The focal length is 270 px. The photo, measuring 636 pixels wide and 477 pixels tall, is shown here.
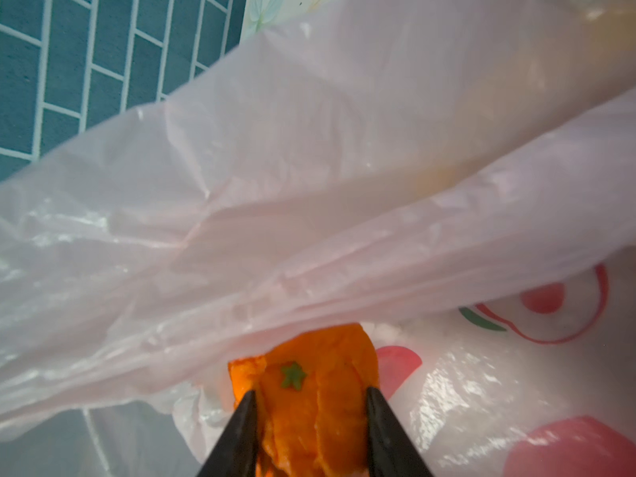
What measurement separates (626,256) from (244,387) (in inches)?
5.91

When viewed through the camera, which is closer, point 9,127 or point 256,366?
point 256,366

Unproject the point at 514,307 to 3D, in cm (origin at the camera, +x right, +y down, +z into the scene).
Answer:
(9.4, 3.1, 13.1)

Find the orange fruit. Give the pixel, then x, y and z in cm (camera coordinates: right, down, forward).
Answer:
[317,416], at (0.0, 4.9, 7.7)

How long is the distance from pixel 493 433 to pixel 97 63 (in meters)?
0.538

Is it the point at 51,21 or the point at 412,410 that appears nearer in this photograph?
the point at 412,410

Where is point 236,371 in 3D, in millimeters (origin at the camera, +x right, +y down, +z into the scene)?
(-27, 42, 87)

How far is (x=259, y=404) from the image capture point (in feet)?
0.267

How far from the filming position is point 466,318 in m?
0.144

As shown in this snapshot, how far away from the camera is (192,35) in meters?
0.414

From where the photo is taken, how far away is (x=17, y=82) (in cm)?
31.4

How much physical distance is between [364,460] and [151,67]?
1.654ft

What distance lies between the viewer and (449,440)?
0.473 feet

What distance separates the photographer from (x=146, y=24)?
380 mm

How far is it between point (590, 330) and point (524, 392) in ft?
0.123

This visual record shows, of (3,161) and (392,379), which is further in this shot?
(3,161)

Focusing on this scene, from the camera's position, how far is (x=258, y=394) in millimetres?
83

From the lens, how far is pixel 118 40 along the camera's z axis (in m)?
0.365
